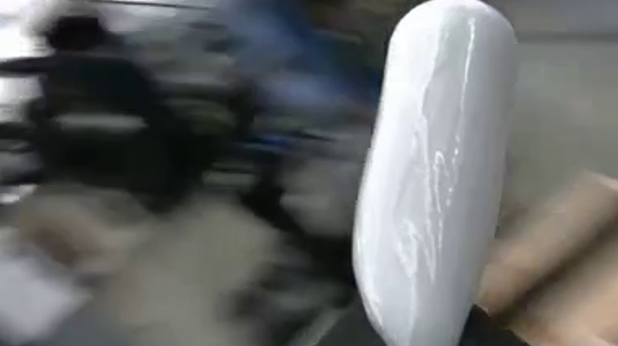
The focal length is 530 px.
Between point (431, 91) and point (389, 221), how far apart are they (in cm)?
2.6

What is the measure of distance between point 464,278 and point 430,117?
0.03 metres

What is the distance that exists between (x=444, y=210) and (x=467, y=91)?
0.077 ft

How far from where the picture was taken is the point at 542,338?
66.5cm

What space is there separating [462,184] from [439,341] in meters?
0.03

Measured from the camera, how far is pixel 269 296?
4.252 ft

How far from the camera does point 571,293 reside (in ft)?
2.26

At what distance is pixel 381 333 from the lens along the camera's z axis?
8.1cm

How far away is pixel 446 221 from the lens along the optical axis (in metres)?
0.09

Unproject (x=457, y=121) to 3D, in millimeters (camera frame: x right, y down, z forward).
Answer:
(27, -10, 96)

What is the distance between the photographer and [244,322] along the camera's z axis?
1.28m

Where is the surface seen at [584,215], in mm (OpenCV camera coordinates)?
(431, 65, 784)

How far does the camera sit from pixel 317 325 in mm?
1077

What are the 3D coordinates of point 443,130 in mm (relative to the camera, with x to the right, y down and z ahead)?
(25, -8, 95)

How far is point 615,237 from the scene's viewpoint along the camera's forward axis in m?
0.70

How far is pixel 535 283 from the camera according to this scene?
74.2 centimetres
